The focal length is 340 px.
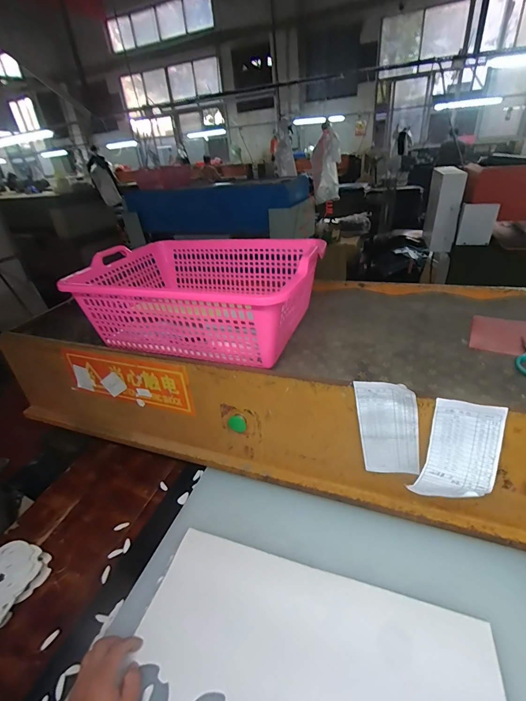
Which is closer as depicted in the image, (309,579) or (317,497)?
(309,579)

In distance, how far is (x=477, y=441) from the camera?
0.511 m

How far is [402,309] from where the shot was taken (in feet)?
2.761

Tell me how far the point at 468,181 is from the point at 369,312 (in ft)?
6.441

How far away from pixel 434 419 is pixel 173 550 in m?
0.572

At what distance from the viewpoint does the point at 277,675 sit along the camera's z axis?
0.519 m

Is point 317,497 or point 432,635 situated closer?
point 432,635

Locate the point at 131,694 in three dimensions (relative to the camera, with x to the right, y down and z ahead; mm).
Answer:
(-193, 508, 495)

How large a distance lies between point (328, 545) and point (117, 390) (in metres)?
0.587

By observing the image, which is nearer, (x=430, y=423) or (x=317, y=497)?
(x=430, y=423)

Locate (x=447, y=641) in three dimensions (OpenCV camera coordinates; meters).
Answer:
(0.282, 0.445, 0.512)

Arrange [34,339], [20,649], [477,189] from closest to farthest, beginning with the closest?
[20,649] → [34,339] → [477,189]

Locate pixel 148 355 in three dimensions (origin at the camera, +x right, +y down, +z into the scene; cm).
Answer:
(-24.3, 1.0, 71.2)

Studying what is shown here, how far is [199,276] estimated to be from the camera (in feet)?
3.174

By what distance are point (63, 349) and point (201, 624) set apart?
0.661m

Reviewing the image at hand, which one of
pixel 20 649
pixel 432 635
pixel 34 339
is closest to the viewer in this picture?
pixel 432 635

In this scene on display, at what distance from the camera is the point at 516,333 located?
68.5 centimetres

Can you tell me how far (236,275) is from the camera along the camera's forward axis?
36.46 inches

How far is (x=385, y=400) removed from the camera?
55.1cm

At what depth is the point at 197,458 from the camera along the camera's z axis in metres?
0.809

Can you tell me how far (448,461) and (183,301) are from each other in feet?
1.696

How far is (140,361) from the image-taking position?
28.66 inches

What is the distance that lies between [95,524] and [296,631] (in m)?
0.516
